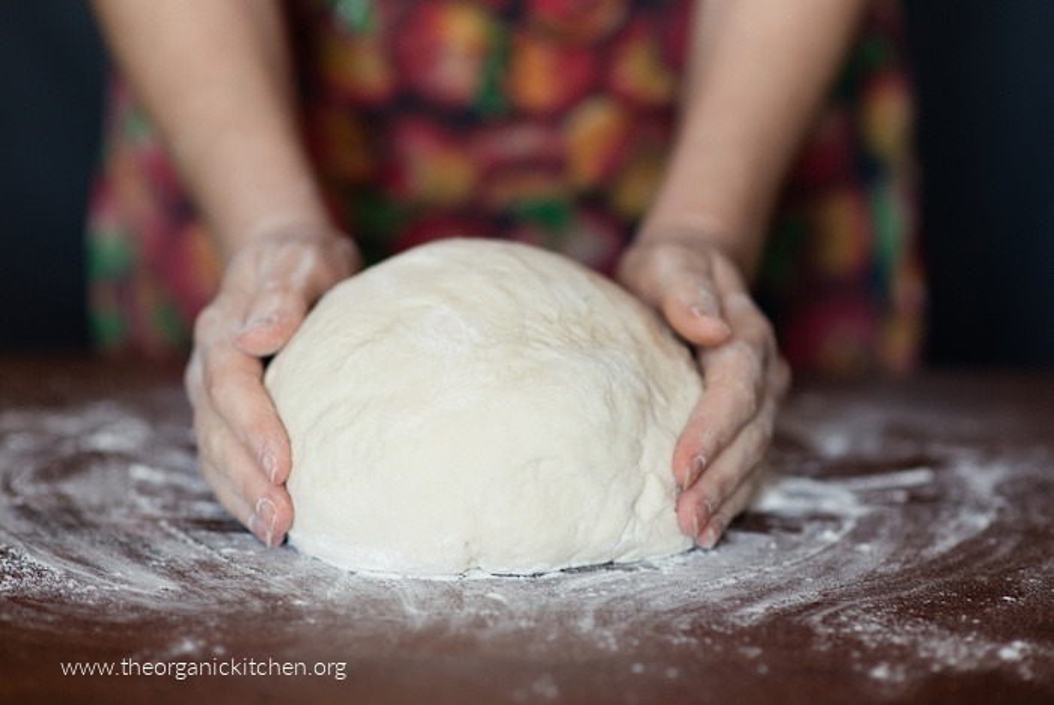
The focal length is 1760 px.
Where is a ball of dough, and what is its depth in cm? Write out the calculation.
Pixel: (484, 418)
Edge pixels: (279, 412), (685, 421)
Size in the image = sqrt((685 - 279)**2 + (421 - 412)**2) = 406 px
True size ~ 20.0 cm
Depth = focal length * true size / size in the image = 1760 * 20.0 / 406 = 86.7 cm
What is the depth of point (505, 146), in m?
1.214
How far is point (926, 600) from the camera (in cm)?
81.7
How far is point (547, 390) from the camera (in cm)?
86.2
